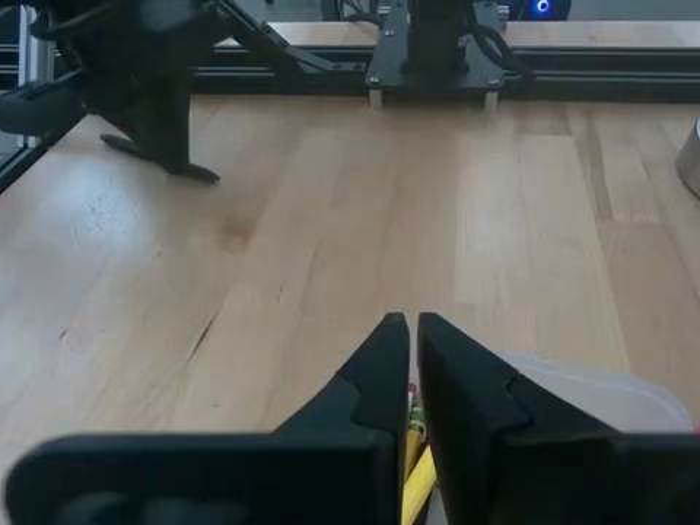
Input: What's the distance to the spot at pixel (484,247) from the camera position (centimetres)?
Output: 31.2cm
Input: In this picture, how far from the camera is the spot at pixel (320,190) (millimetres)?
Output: 370mm
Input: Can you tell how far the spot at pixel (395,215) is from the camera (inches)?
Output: 13.5in
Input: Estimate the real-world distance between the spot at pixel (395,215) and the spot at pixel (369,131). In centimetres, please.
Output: 11.5cm
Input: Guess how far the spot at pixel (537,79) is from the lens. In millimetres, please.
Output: 425mm
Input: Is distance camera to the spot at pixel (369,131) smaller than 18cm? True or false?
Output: false
